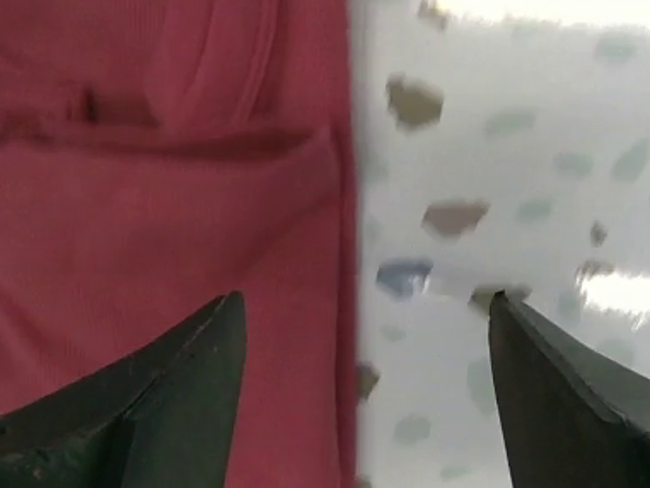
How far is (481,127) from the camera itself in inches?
8.13

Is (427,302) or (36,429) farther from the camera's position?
(427,302)

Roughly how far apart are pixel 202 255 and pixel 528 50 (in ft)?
0.393

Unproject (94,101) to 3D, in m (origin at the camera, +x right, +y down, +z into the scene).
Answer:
(-0.077, -0.048, 0.229)

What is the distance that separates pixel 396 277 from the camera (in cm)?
22.5

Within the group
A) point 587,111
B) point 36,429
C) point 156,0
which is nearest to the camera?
point 36,429

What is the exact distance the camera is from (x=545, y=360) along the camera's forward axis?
0.102 metres

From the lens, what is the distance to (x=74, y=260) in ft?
0.741

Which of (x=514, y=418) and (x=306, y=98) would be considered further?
(x=306, y=98)

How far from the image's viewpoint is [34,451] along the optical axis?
0.210 ft

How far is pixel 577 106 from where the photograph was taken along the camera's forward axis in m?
0.198

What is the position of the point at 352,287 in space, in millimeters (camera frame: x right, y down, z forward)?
(10, 15, 227)

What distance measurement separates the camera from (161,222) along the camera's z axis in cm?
21.5

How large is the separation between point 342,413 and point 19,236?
4.79 inches

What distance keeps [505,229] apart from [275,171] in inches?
2.96

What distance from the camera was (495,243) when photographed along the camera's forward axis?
0.700ft

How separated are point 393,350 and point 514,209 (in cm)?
6.4

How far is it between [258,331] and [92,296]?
0.184ft

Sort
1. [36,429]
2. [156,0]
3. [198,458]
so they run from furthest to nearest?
[156,0] → [198,458] → [36,429]

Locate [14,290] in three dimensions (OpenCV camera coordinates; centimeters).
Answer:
(-10.4, 1.6, 23.3)

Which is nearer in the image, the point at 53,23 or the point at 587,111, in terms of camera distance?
the point at 587,111

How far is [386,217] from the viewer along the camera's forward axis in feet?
0.725

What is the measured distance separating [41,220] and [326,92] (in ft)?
0.330
